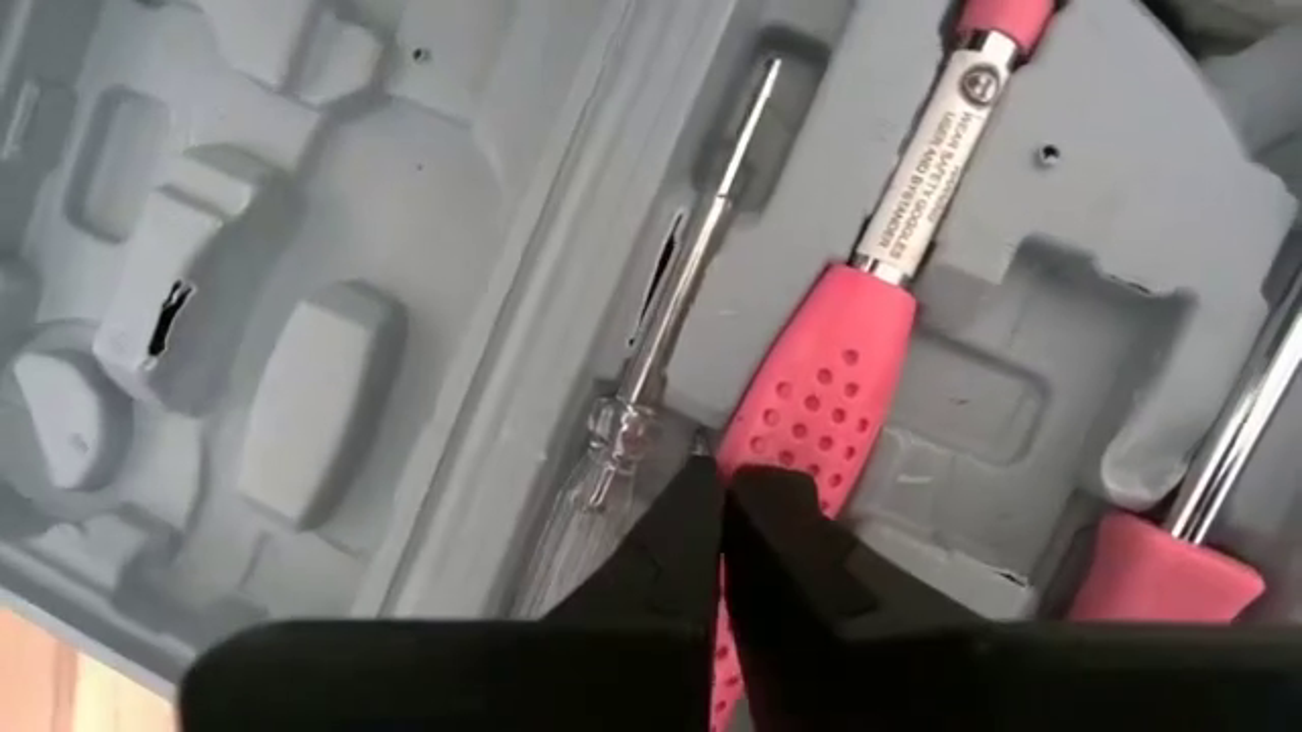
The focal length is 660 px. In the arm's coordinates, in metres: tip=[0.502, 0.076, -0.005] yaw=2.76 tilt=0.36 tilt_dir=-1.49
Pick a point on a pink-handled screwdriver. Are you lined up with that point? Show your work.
Pink-handled screwdriver: at (816, 403)
Where the gripper would land: (717, 481)
Offset right in the picture ≈ 0.015 m
Offset up in the picture ≈ 0.014 m
Picture right, in the arm's axes = (cos(yaw), sin(yaw)) = (cos(2.76), sin(2.76)) = (-0.928, 0.372)
Picture up, in the arm's axes = (-sin(yaw), cos(yaw)) = (-0.372, -0.928)
Move = offset right × picture right + offset up × picture up = 0.015 × (-0.928, 0.372) + 0.014 × (-0.372, -0.928) = (-0.019, -0.007) m
Target = tip + move = (0.502, 0.076) + (-0.019, -0.007) = (0.483, 0.069) m
Length of the move = √((-0.019)² + (-0.007)²) = 0.02025 m
Lined up (within 0.02 m)? 0.02025 ≥ 0.02, so no
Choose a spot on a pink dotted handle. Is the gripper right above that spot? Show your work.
Pink dotted handle: at (1160, 580)
Where the gripper would land: (717, 481)
Offset right in the picture ≈ 0.062 m
Offset up in the picture ≈ -0.010 m
Picture right, in the arm's axes = (cos(yaw), sin(yaw)) = (cos(2.76), sin(2.76)) = (-0.928, 0.372)
Picture up, in the arm's axes = (-sin(yaw), cos(yaw)) = (-0.372, -0.928)
Move = offset right × picture right + offset up × picture up = 0.062 × (-0.928, 0.372) + (-0.010) × (-0.372, -0.928) = (-0.054, 0.032) m
Target = tip + move = (0.502, 0.076) + (-0.054, 0.032) = (0.448, 0.108) m
Length of the move = √((-0.054)² + 0.032²) = 0.063 m
Lined up (within 0.02 m)? 0.063 ≥ 0.02, so no
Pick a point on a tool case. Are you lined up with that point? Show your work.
Tool case: at (350, 194)
Where the gripper would land: (717, 481)
Offset right in the picture ≈ -0.062 m
Offset up in the picture ≈ 0.048 m
Picture right, in the arm's axes = (cos(yaw), sin(yaw)) = (cos(2.76), sin(2.76)) = (-0.928, 0.372)
Picture up, in the arm's axes = (-sin(yaw), cos(yaw)) = (-0.372, -0.928)
Move = offset right × picture right + offset up × picture up = -0.062 × (-0.928, 0.372) + 0.048 × (-0.372, -0.928) = (0.040, -0.068) m
Target = tip + move = (0.502, 0.076) + (0.040, -0.068) = (0.542, 0.008) m
Length of the move = √(0.040² + (-0.068)²) = 0.079 m
Lined up (within 0.02 m)? 0.079 ≥ 0.02, so no
